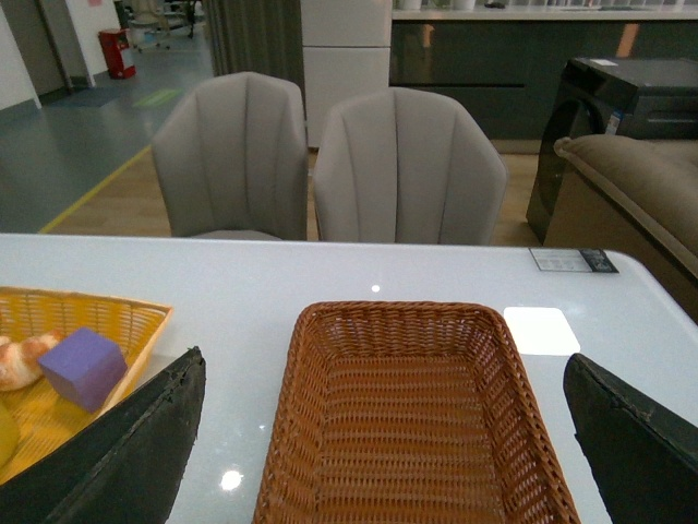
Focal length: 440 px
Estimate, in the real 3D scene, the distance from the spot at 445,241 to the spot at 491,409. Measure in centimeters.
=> approximately 71 centimeters
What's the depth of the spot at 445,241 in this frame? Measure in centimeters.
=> approximately 114 centimeters
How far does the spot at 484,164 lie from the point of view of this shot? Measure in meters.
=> approximately 1.02 meters
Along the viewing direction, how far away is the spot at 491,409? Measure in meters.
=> approximately 0.47 meters
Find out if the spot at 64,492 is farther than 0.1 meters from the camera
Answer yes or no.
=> no
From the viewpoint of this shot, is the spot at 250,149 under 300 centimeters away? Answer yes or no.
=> yes
